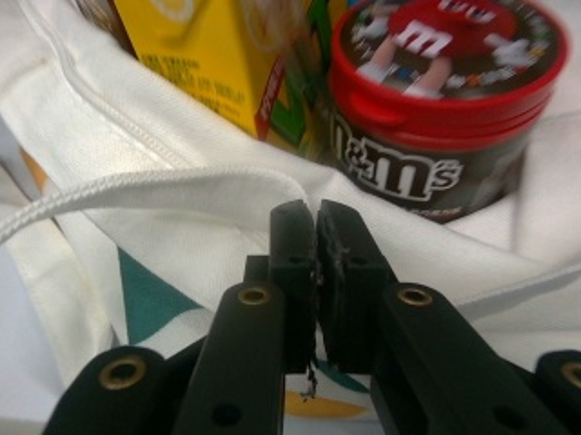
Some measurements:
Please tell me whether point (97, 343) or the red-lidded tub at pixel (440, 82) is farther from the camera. point (97, 343)
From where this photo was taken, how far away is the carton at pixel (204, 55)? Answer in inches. 4
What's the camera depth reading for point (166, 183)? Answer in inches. 3
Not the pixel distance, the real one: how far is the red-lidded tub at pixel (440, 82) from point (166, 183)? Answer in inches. 3
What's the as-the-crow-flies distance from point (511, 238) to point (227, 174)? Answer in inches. 4
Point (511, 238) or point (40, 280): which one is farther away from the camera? point (40, 280)
